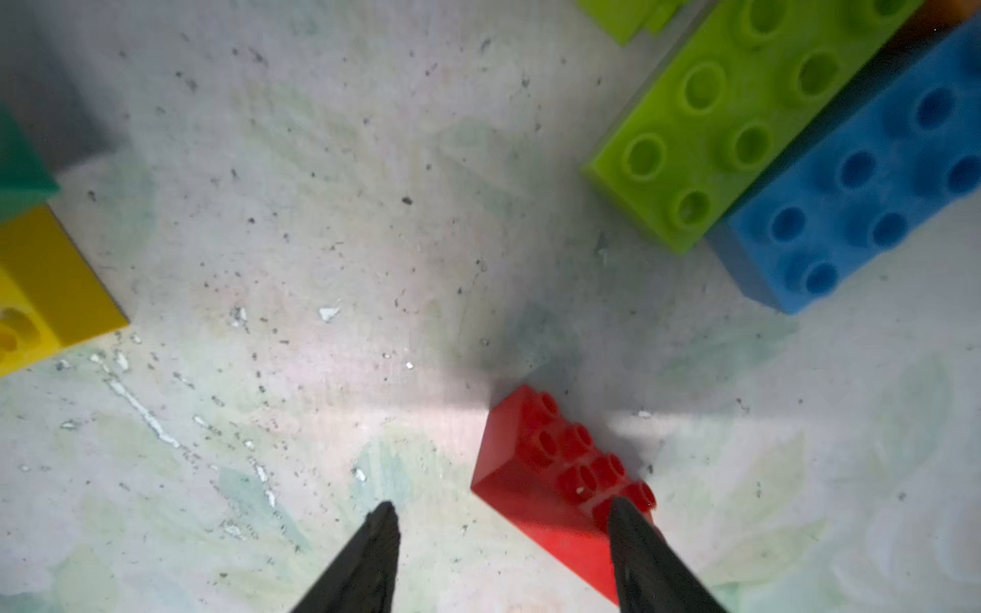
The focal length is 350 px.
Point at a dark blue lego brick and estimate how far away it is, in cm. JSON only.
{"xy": [884, 160], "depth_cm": 7.6}
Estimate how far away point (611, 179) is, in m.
0.081
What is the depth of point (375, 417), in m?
0.129
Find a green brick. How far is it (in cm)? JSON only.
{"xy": [771, 56], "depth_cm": 7.2}
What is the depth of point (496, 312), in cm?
11.4
